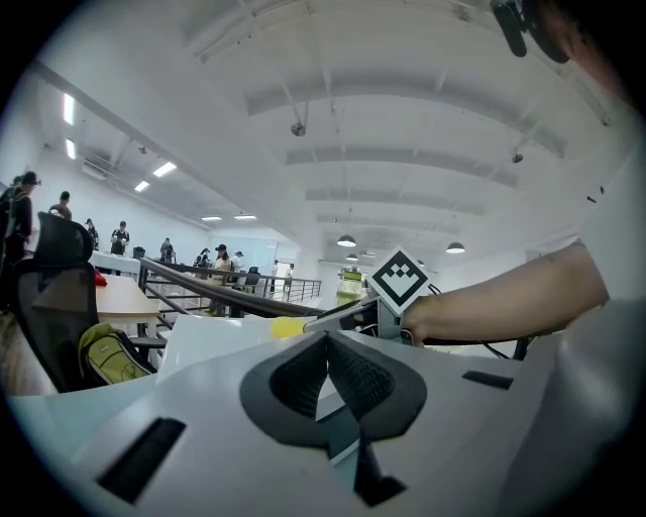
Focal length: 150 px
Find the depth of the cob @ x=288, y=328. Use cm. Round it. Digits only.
26
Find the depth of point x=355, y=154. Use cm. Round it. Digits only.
284
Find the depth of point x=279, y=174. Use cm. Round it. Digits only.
322
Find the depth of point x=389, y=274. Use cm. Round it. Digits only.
19
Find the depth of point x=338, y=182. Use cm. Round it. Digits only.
381
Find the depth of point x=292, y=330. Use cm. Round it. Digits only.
26
